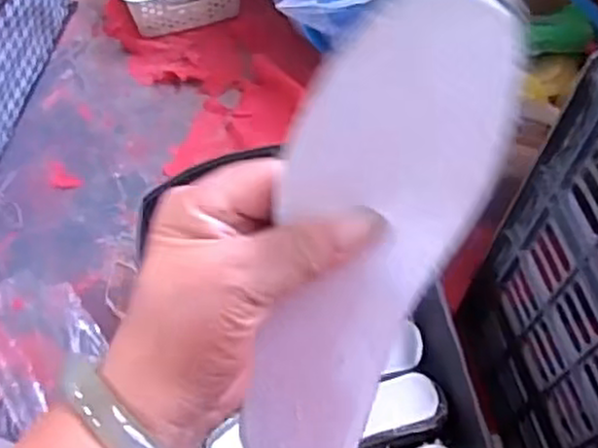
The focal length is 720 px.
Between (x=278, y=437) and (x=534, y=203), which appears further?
(x=534, y=203)

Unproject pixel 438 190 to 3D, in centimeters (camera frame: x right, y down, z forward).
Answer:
(4.9, -1.2, 25.5)

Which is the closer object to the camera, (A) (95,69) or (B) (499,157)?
(B) (499,157)

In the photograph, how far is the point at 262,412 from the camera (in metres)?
0.31

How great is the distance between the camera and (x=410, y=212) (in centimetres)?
26.4

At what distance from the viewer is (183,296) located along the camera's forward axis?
0.26 meters

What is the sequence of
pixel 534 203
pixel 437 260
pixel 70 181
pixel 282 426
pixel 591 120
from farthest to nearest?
pixel 70 181 > pixel 534 203 > pixel 591 120 > pixel 282 426 > pixel 437 260

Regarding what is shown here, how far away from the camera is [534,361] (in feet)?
2.26

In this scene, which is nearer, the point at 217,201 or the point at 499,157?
the point at 499,157

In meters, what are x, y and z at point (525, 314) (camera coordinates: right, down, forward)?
(0.210, 0.083, 0.686)

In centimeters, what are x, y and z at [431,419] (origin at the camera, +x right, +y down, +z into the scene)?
(12.3, 18.2, 69.0)

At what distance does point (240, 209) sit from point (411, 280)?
0.229 ft

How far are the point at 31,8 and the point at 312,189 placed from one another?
2.697ft

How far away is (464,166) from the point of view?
0.25 meters

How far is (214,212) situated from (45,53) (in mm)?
863

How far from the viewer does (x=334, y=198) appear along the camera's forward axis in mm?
266

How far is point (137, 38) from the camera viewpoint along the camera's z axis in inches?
43.91

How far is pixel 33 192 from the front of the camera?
0.98 meters

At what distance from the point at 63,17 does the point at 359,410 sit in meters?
0.95

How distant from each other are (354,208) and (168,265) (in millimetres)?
71

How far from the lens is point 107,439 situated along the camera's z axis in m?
0.26

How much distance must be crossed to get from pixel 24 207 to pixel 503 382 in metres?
0.65

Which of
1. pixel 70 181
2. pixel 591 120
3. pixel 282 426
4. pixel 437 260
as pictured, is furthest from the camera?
pixel 70 181
